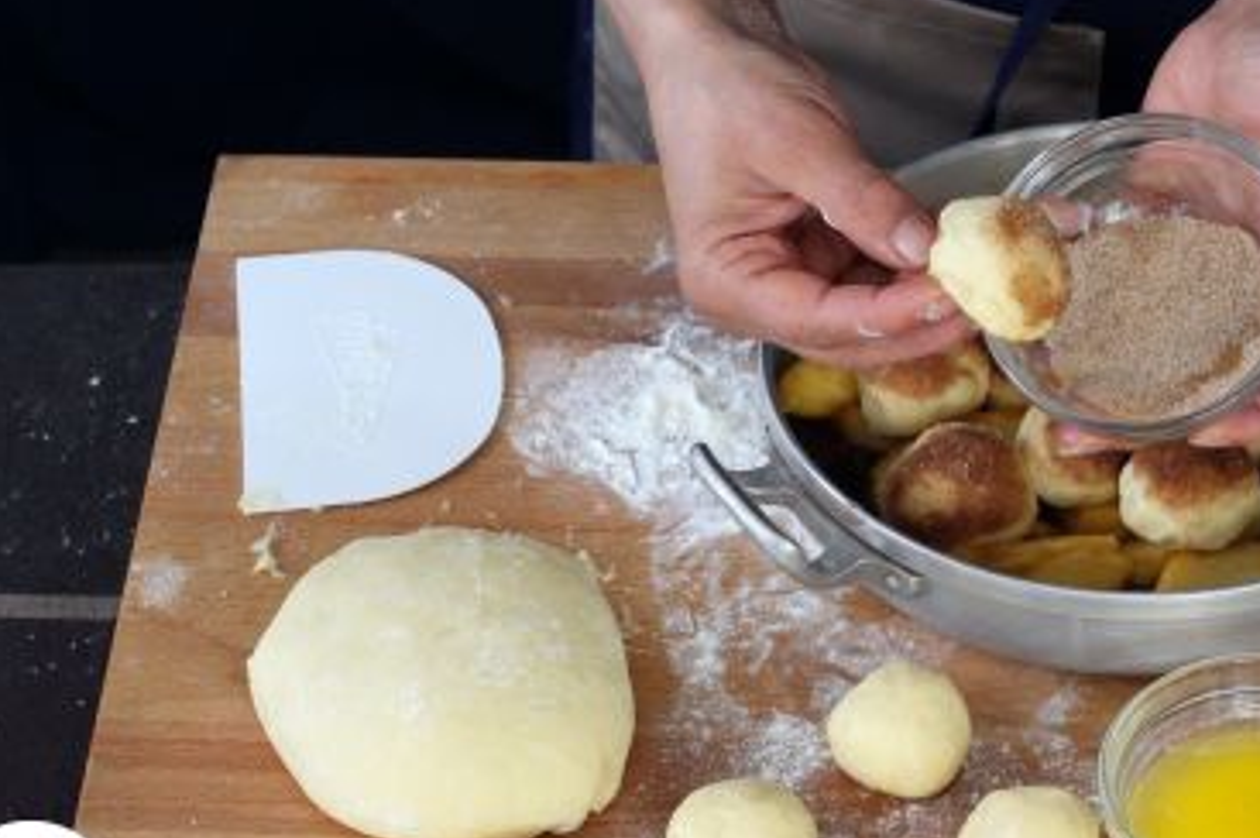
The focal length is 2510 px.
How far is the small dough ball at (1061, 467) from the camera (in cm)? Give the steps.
Edges: (1014, 437), (1116, 496)
Actual size ≈ 6.0 cm
Apparent size = √((1116 - 1014)² + (496 - 437)²) = 118 px
Depth = focal length × actual size / apparent size = 2510 × 6.0 / 118 = 127.6 cm
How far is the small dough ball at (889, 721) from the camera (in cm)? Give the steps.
Edges: (824, 730), (973, 730)
Actual size ≈ 7.0 cm
Apparent size = 973 - 824 = 149 px
Depth = focal length × actual size / apparent size = 2510 × 7.0 / 149 = 117.9 cm
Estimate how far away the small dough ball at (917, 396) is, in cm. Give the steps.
Edges: (859, 413), (992, 374)
Actual size ≈ 7.2 cm
Apparent size = √((992 - 859)² + (413 - 374)²) = 139 px
Depth = focal length × actual size / apparent size = 2510 × 7.2 / 139 = 130.0 cm
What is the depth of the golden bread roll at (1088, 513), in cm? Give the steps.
Edges: (1060, 523), (1118, 501)
Actual size ≈ 3.1 cm
Apparent size = √((1118 - 1060)² + (523 - 501)²) = 62 px
Depth = focal length × actual size / apparent size = 2510 × 3.1 / 62 = 125.5 cm
